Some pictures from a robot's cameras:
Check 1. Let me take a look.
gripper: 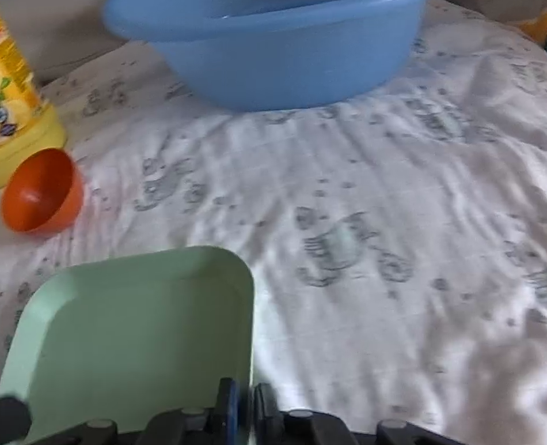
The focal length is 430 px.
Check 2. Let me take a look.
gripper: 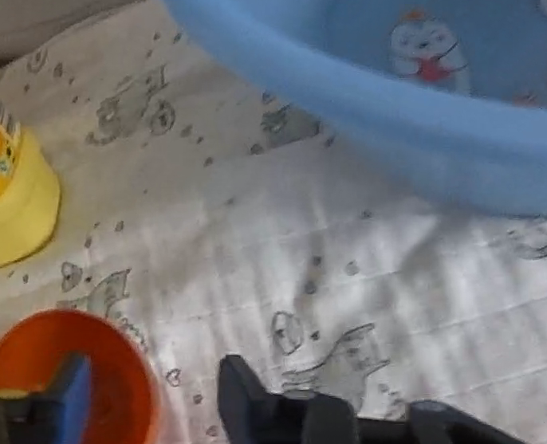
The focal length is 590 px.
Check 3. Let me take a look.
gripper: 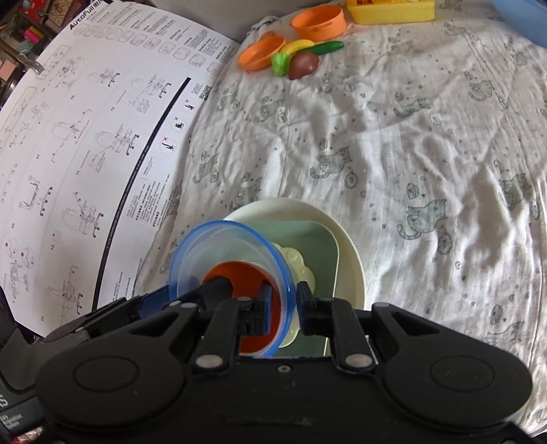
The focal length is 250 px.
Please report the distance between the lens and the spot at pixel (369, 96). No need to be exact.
Maybe 26 centimeters.
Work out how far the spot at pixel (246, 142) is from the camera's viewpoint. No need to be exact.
I'd estimate 33 centimeters.
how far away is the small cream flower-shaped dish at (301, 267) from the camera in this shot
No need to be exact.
Maybe 22 centimeters.
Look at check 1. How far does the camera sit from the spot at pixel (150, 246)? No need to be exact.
25 centimeters.
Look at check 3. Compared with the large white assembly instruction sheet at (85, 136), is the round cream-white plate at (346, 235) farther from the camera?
no
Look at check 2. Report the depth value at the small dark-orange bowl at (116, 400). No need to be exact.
About 18 centimeters from the camera.
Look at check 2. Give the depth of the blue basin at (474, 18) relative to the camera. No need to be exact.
The camera is 27 centimeters from the blue basin at (474, 18).
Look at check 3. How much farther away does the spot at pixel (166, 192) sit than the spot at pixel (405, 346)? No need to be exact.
Something like 34 centimeters.
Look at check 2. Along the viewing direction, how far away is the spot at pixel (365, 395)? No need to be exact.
The depth is 19 centimeters.
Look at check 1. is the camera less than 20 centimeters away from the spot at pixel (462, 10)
no
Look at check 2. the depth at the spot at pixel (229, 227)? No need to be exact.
24 centimeters, roughly.
